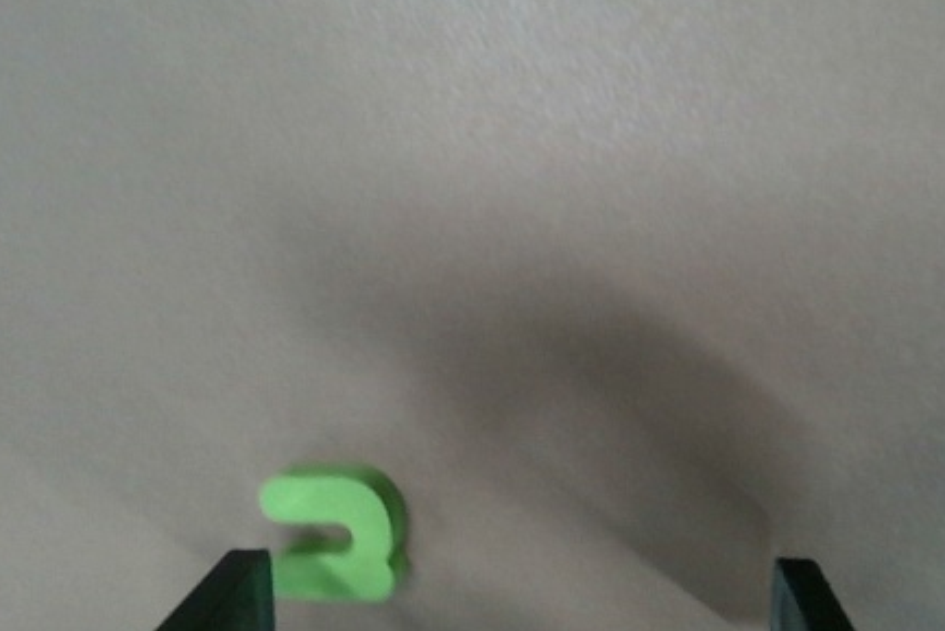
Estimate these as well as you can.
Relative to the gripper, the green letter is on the left.
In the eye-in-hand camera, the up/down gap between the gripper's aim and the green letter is 1.6 centimetres up.
